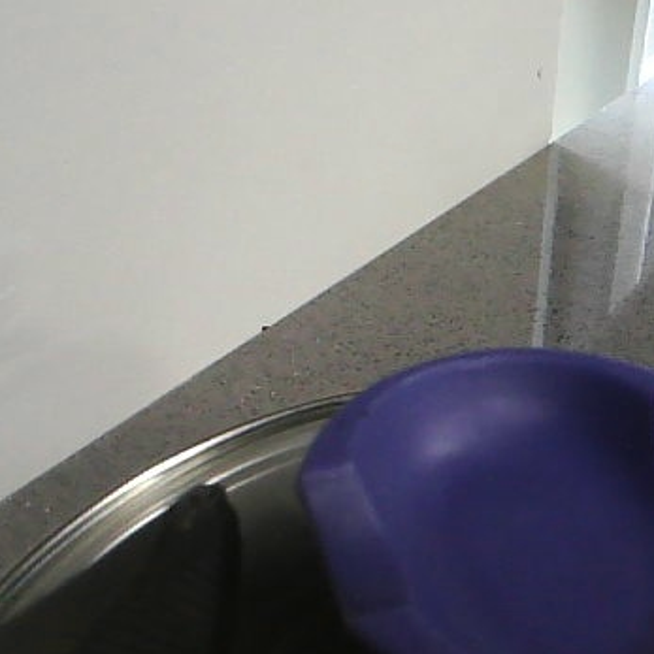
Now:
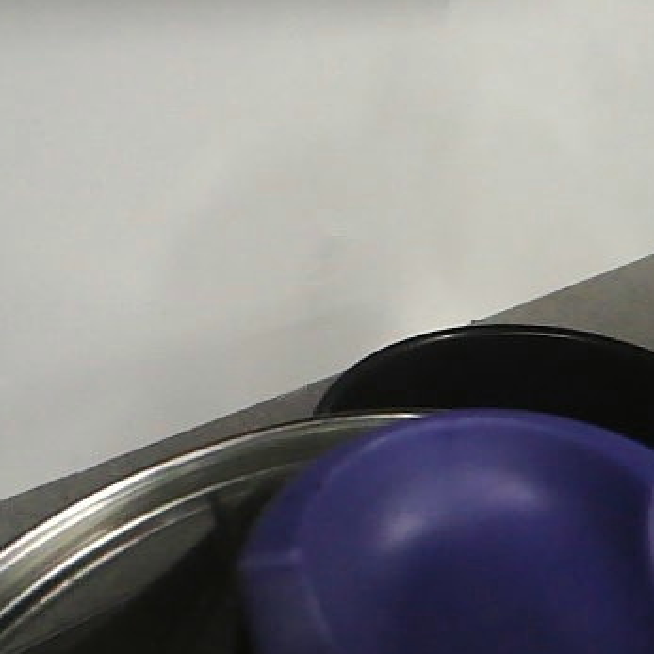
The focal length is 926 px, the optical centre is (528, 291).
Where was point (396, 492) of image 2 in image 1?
moved
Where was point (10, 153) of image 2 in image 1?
out of view
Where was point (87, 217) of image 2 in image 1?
out of view
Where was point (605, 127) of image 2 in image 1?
[401, 28]
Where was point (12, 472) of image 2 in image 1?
out of view
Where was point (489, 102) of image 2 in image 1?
[225, 5]
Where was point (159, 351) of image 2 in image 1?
out of view
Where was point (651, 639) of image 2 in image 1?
on the gripper
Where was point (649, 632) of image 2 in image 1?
on the gripper
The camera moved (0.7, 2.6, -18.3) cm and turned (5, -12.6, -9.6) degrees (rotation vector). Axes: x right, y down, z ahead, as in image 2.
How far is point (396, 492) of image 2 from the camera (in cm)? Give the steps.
Match in image 1: it moved, so can't triangulate
Depth ≈ 10.4 cm
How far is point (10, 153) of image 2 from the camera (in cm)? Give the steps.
Match in image 1: out of view, so can't triangulate
Depth ≈ 39.2 cm
